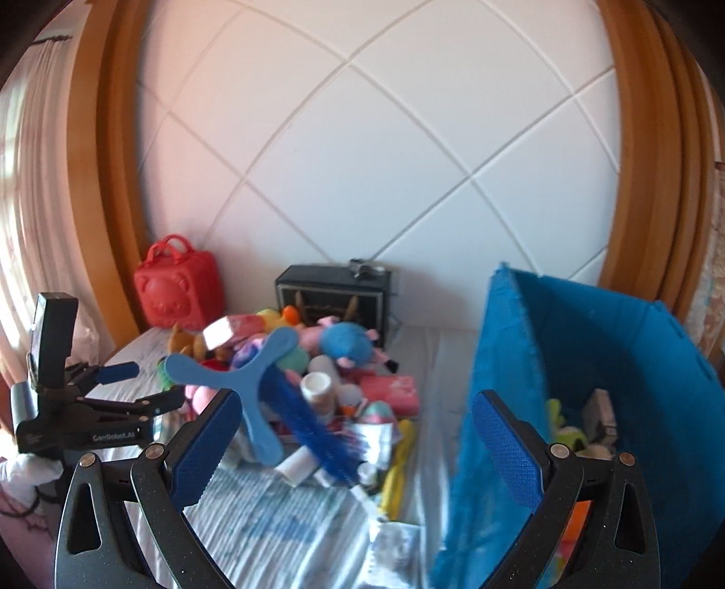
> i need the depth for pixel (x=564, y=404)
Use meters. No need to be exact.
0.47
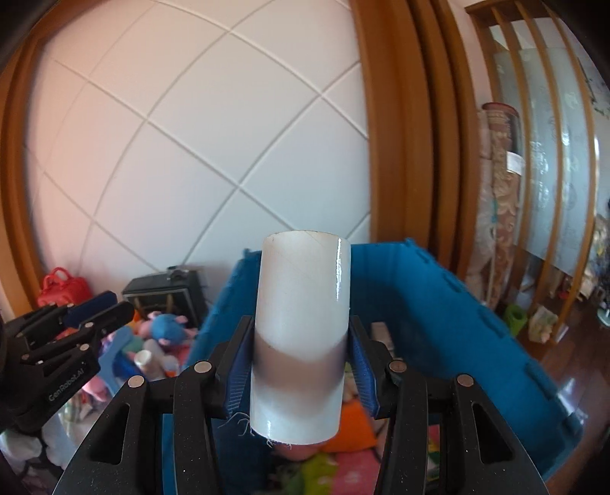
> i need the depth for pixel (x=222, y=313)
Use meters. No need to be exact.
0.31
